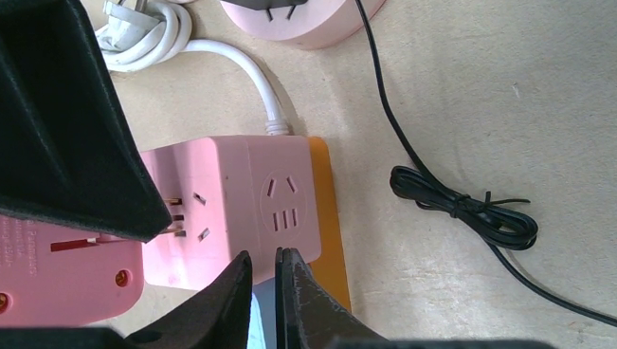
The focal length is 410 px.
How far is the spot at [500, 170] from where the picture was taken?
Answer:
The scene depth at the spot at [500, 170] is 17.6 cm.
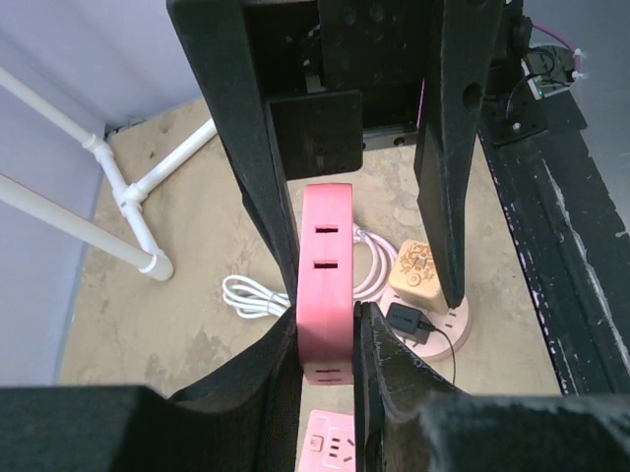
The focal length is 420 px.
How far is the spot at [450, 75] from where the picture was taken?
Answer:
The scene depth at the spot at [450, 75] is 14.0 cm.
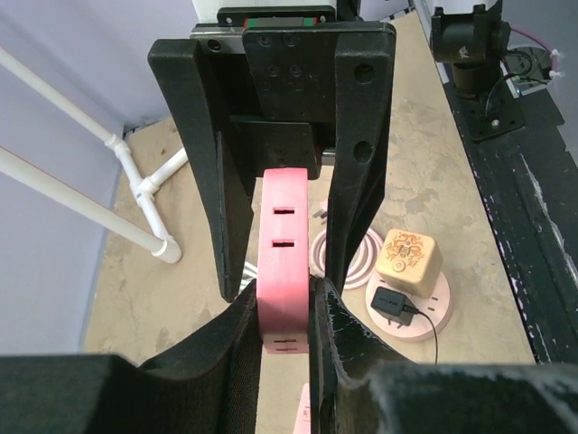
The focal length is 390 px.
How far is the spot at [275, 18] from where the picture was taken?
Answer:
The scene depth at the spot at [275, 18] is 15.4 cm.
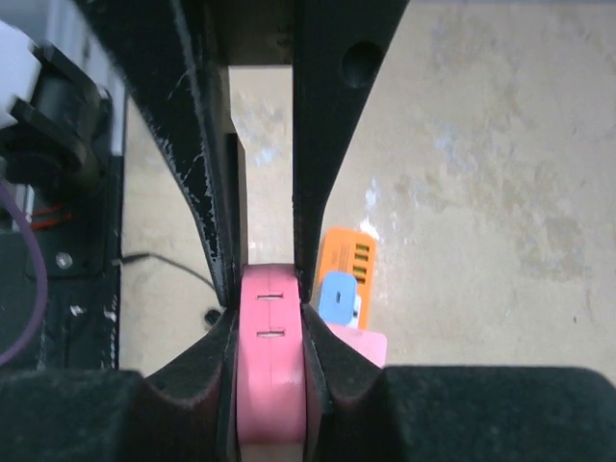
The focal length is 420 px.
How far is the spot at [434, 271] from where the picture was taken?
Answer:
The scene depth at the spot at [434, 271] is 43.6 cm.
